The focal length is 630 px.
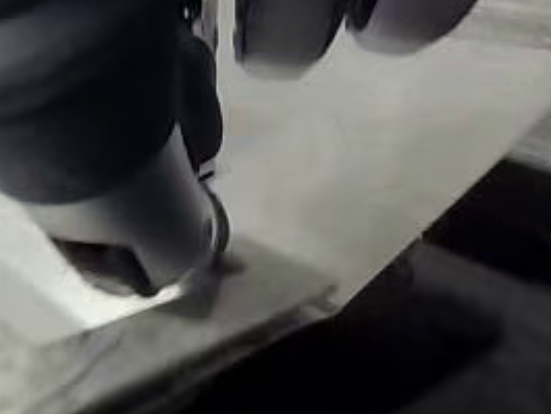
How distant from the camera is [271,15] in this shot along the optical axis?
4.43 inches

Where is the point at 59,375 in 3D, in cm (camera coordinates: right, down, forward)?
(-3.4, 2.7, 9.9)

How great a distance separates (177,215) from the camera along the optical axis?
8.6 centimetres

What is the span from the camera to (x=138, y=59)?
6.4cm

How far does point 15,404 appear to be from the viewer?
3.66 inches

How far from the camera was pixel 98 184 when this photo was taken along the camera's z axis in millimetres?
71

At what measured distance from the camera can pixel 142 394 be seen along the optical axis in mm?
102

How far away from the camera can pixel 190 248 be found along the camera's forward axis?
0.301ft

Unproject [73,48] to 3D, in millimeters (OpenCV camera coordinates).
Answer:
(-19, -15, 56)

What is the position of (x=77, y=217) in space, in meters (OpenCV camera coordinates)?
(-0.024, 0.001, 0.074)

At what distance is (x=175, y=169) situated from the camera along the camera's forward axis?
0.267ft

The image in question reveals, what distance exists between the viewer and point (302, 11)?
0.112 metres
